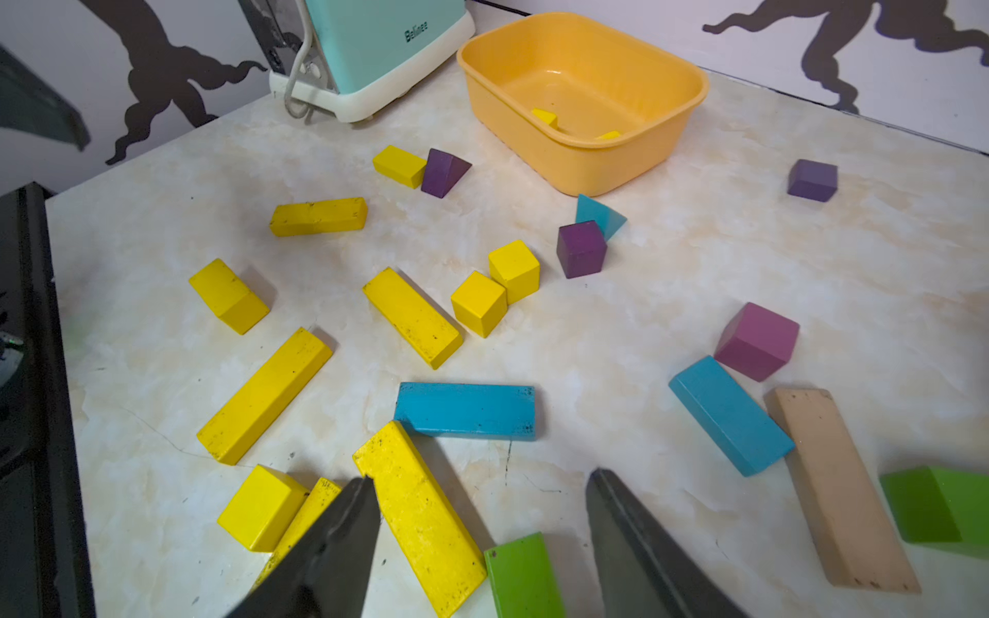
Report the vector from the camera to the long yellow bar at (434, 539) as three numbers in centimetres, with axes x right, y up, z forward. (-2.5, -11.8, 18.0)
